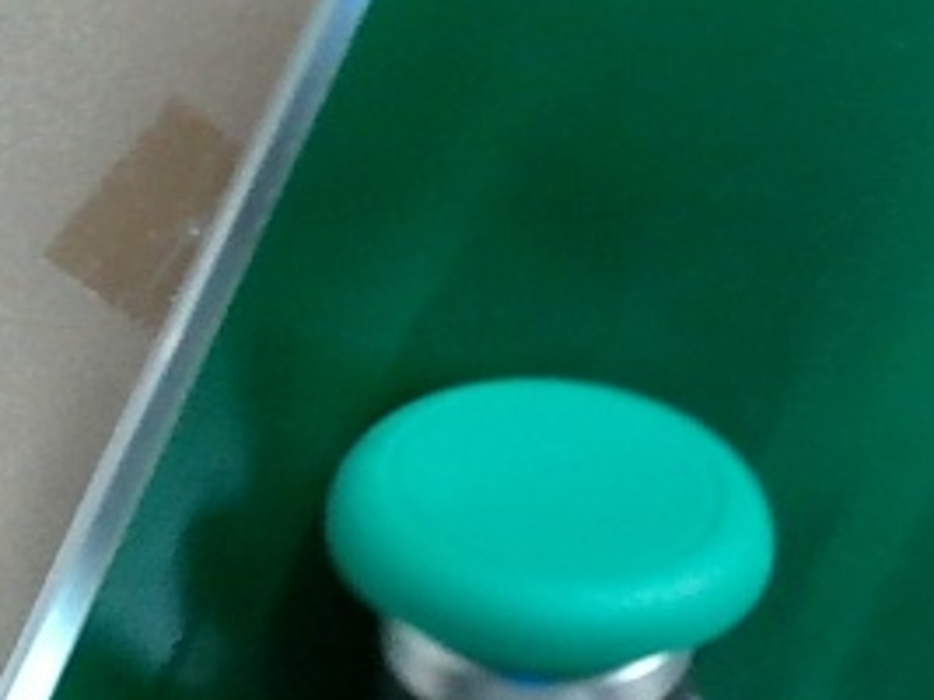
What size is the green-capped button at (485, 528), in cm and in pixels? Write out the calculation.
True size ≈ 3.7 cm
Endpoints: (330, 528), (771, 528)
Size in the image = 771 − 330 = 441 px
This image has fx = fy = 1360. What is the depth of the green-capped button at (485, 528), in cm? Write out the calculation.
Distance = focal length × true size / size in the image = 1360 × 3.7 / 441 = 11.4 cm
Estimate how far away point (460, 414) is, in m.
0.12
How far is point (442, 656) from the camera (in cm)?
11.3
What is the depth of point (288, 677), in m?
0.14
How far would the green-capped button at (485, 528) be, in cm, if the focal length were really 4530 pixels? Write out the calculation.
Distance = focal length × true size / size in the image = 4530 × 3.7 / 441 = 38.0 cm
